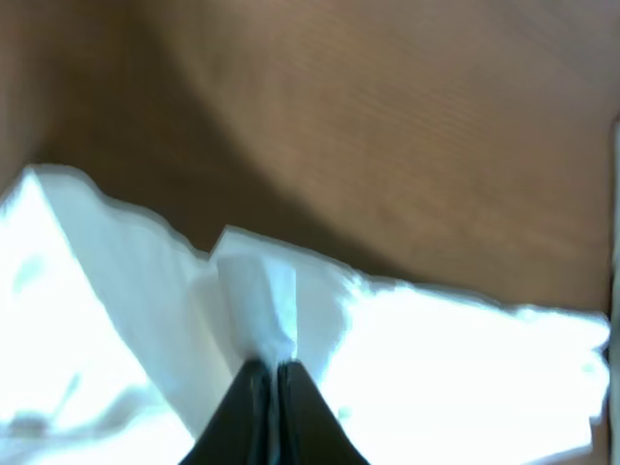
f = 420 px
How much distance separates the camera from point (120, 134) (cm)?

Somewhere near 22.7 centimeters.

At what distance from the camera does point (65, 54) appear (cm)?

That's 20.8 centimeters.

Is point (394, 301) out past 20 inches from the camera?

No

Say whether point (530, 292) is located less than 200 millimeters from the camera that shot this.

No

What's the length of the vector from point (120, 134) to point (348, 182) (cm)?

roughly 16.2 centimeters

